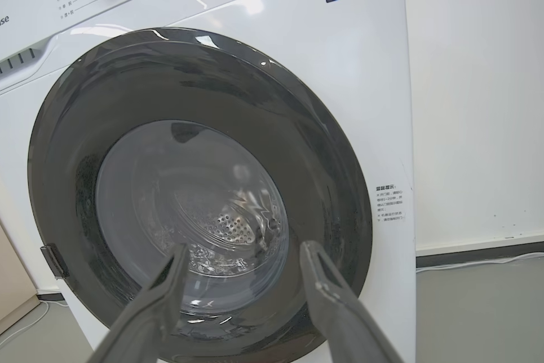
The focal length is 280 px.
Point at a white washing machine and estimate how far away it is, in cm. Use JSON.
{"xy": [194, 122], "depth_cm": 29.0}
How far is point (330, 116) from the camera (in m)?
0.26
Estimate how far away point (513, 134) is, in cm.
59.8
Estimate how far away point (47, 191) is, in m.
0.35
